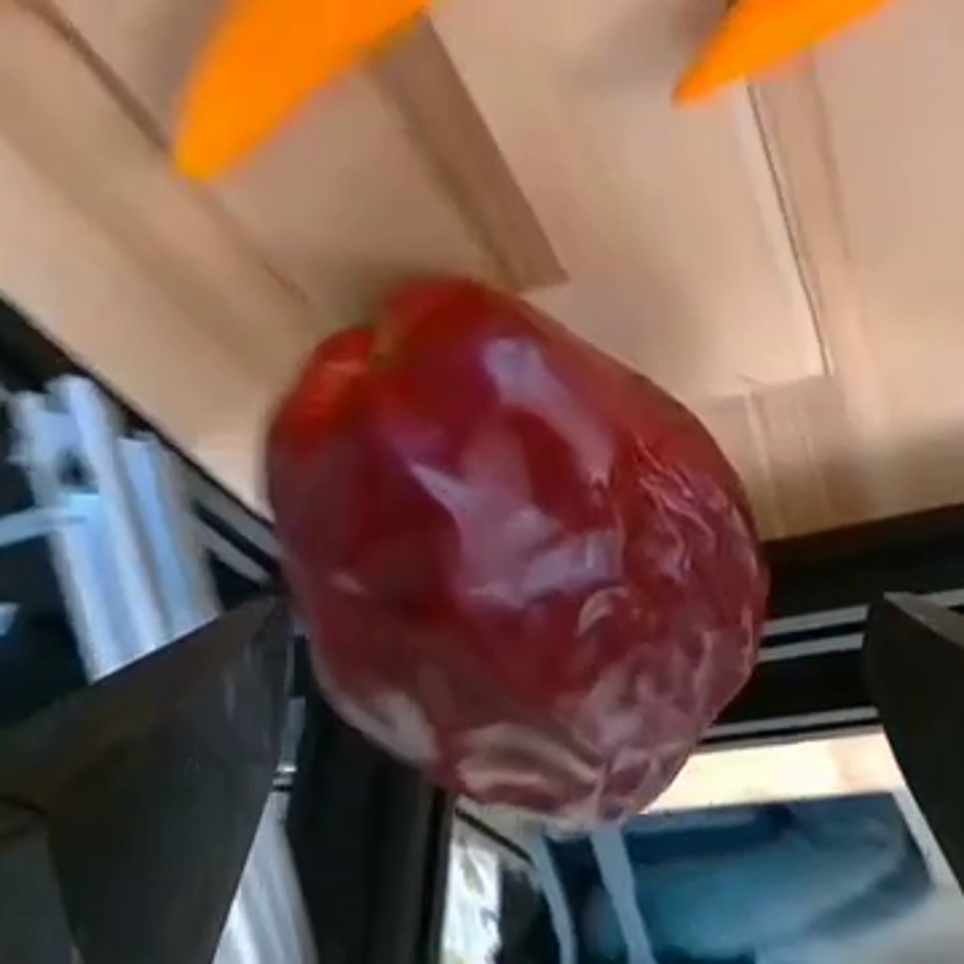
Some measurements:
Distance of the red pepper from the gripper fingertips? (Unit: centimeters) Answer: Roughly 1.2 cm.
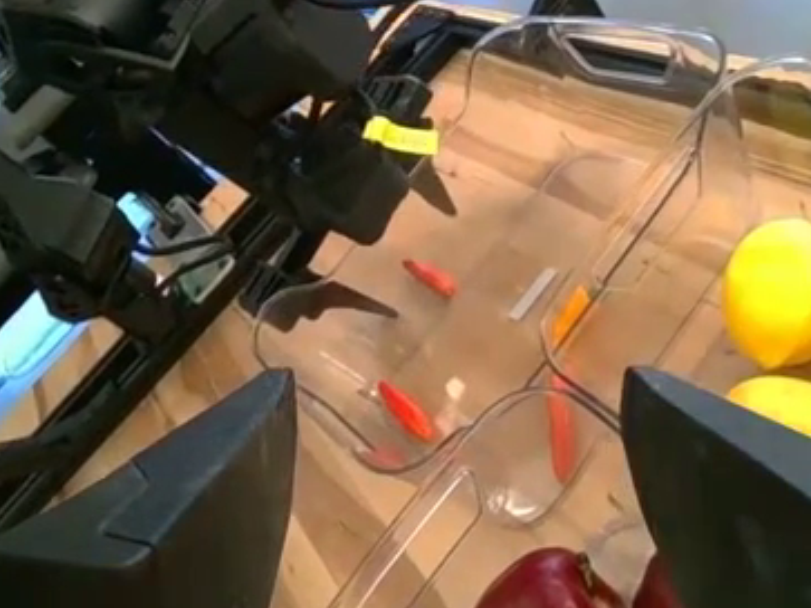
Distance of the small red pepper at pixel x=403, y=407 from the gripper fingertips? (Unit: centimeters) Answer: Roughly 35.3 cm.
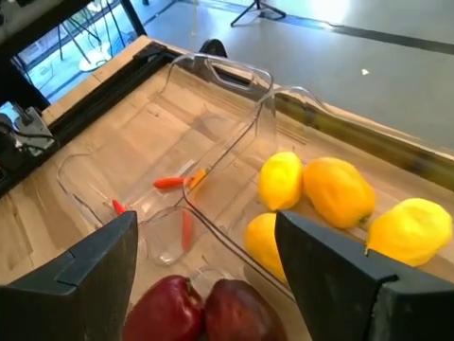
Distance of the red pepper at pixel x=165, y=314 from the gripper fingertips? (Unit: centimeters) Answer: Roughly 19.3 cm.
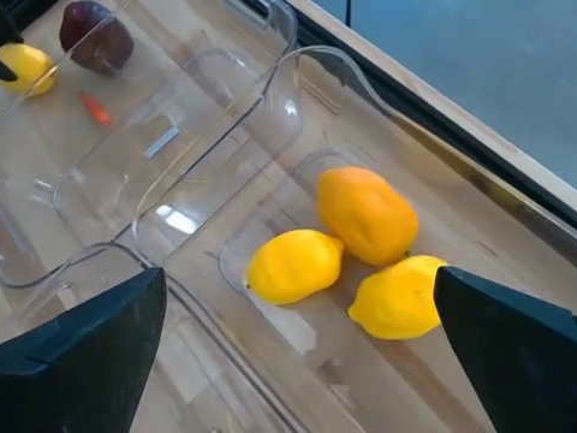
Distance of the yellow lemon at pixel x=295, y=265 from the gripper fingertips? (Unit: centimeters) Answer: Roughly 15.2 cm.
